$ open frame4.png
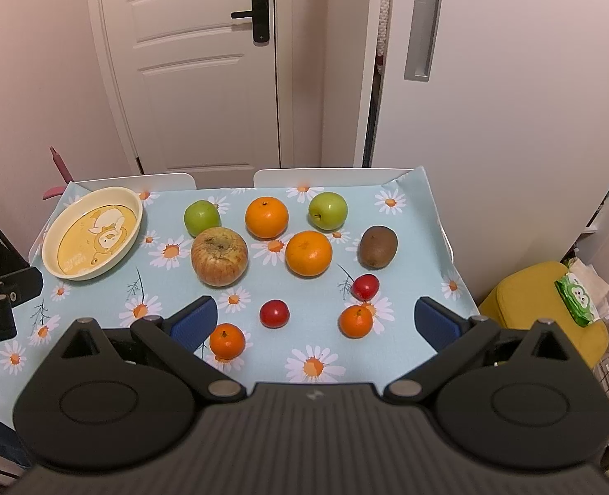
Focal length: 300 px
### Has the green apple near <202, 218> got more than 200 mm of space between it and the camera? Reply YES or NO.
YES

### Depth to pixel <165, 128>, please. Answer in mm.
Somewhere near 1285 mm.

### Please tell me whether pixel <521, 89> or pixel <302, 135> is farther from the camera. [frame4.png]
Pixel <302, 135> is farther.

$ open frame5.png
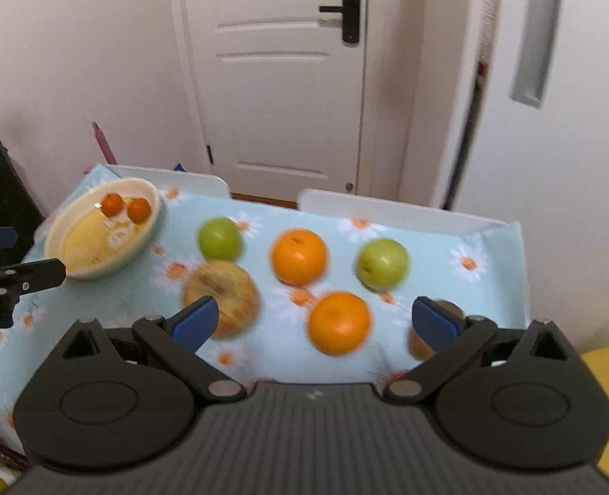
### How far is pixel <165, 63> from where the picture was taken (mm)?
Somewhere near 1042 mm.

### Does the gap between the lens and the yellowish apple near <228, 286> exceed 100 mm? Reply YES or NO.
YES

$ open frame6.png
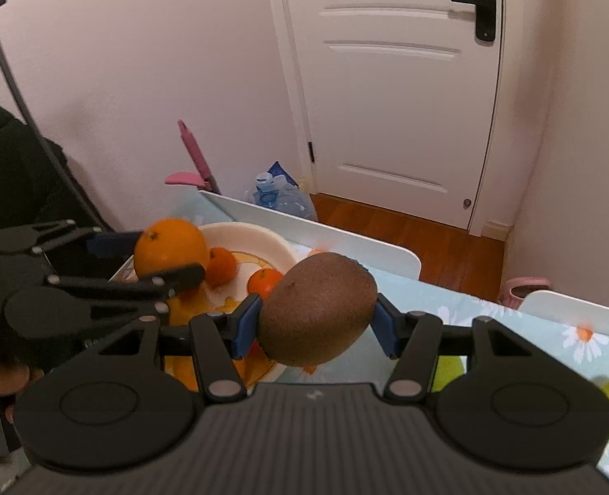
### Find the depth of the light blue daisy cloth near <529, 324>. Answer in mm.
Roughly 217 mm from the viewpoint.

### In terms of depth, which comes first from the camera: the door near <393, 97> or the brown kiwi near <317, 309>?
Should be the brown kiwi.

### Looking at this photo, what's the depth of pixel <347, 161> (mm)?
Maybe 1317 mm.

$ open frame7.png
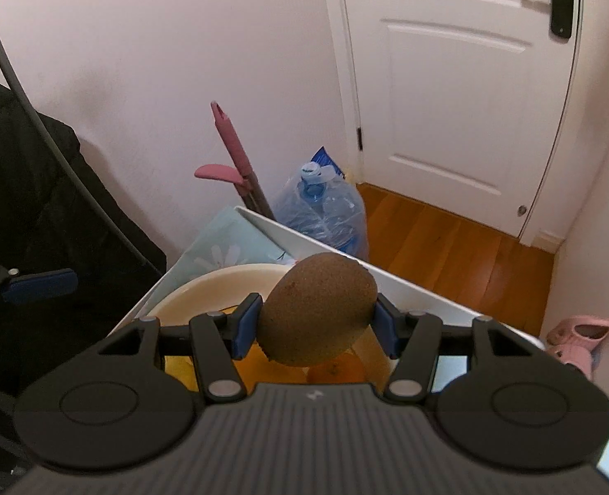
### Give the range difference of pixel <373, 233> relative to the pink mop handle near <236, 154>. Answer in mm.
Pixel <373, 233> is 846 mm farther back.

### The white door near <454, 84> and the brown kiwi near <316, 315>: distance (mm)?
Looks like 990 mm.

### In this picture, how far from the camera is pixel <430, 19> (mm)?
Pixel <430, 19> sits about 675 mm away.

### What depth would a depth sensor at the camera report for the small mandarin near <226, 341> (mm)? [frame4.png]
I'd say 306 mm.

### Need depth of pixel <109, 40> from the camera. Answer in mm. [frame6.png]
Depth: 497 mm.

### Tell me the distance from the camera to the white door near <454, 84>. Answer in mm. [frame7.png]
Somewhere near 797 mm.

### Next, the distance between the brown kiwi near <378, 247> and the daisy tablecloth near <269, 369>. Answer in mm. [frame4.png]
199 mm

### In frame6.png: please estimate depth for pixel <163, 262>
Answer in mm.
I'd say 191 mm.

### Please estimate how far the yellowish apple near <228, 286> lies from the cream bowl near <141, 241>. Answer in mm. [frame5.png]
They're about 174 mm apart.

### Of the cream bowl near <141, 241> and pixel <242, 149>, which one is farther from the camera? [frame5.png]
Pixel <242, 149> is farther.

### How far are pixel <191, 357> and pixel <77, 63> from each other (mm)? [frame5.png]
Around 1089 mm.

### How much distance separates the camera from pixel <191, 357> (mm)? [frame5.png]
71 mm.

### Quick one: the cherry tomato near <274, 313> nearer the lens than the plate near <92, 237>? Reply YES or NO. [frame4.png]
YES

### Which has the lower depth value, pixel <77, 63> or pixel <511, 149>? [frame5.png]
Going with pixel <511, 149>.

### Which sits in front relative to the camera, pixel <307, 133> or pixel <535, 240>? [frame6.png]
It's pixel <535, 240>.

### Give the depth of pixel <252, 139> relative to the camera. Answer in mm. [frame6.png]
Roughly 1102 mm from the viewpoint.

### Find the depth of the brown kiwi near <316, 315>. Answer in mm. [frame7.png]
Around 119 mm.

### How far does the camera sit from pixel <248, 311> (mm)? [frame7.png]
Maybe 119 mm.

